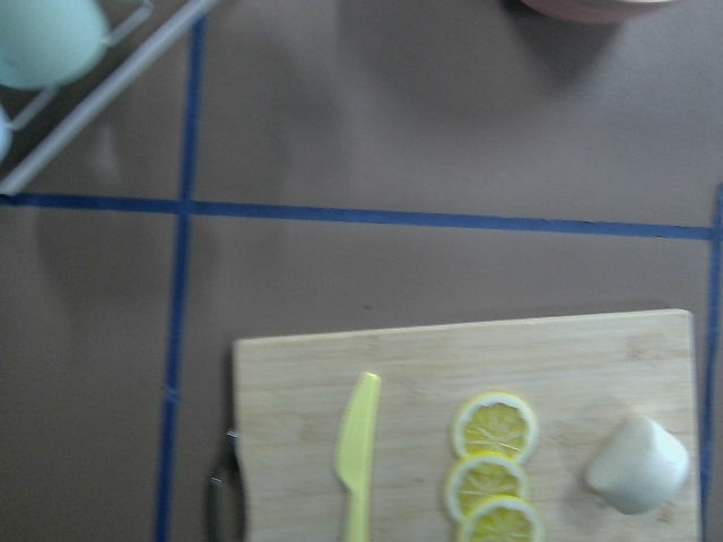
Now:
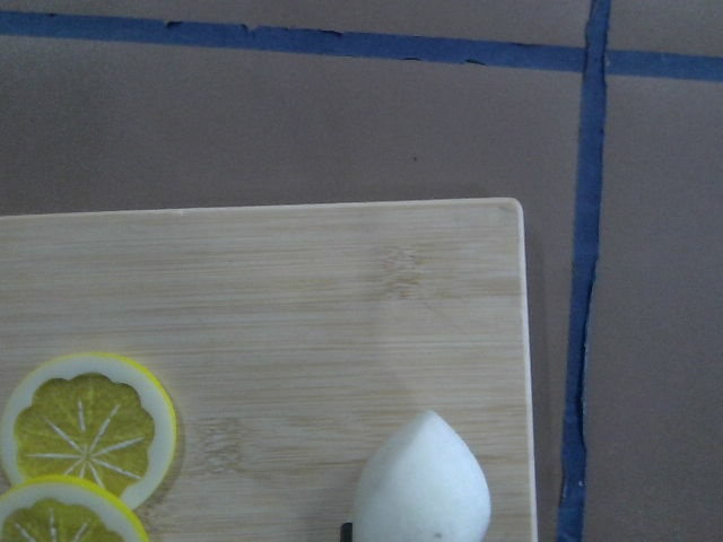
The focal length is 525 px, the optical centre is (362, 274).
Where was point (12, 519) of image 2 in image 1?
[467, 474]
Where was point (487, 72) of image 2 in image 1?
[664, 241]
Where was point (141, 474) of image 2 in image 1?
[522, 448]
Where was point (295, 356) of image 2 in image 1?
[588, 390]
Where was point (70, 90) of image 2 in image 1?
[455, 254]
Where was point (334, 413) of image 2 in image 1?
[607, 416]
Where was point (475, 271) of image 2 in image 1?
[669, 347]
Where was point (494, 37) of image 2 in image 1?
[667, 222]
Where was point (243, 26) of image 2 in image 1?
[542, 219]
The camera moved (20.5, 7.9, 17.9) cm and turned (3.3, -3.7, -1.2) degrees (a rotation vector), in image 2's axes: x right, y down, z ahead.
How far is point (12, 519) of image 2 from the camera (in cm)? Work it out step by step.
Same point in image 1: (467, 474)
Lens distortion: small
With the camera's turn undone = (467, 474) rotated by (-3.3, 3.7, 1.2) degrees = (501, 515)
Parallax in x = 501 - 12 = 489 px
Pixels from centre = 501 - 362 = 139 px
Depth = (focal length × move right - pixels from centre × move ahead) / parallax = (525 × 20.5 - 139 × 17.9) / 489 = (10762.5 - 2488.1) / 489 = 8274.4 / 489 = 16.9 cm
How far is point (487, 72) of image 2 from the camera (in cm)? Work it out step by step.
Same point in image 1: (664, 241)
Lens distortion: small
With the camera's turn undone = (664, 241) rotated by (-3.3, 3.7, 1.2) degrees = (711, 278)
Parallax in x = 711 - 487 = 224 px
Pixels from centre = 711 - 362 = 349 px
Depth = (focal length × move right - pixels from centre × move ahead) / parallax = (525 × 20.5 - 349 × 17.9) / 224 = (10762.5 - 6247.1) / 224 = 4515.4 / 224 = 20.2 cm
